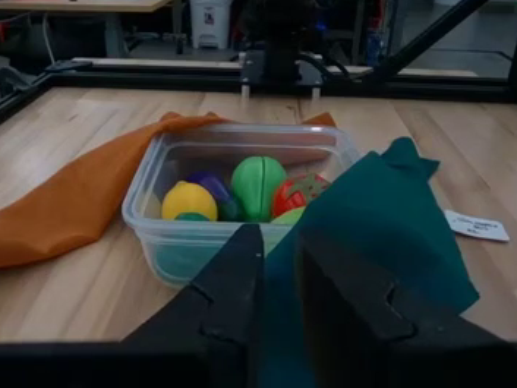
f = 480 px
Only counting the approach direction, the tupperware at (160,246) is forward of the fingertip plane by 17.2 cm.
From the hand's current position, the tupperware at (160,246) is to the left.
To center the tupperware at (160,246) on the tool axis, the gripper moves 5.9 cm to the left and 9.4 cm down.
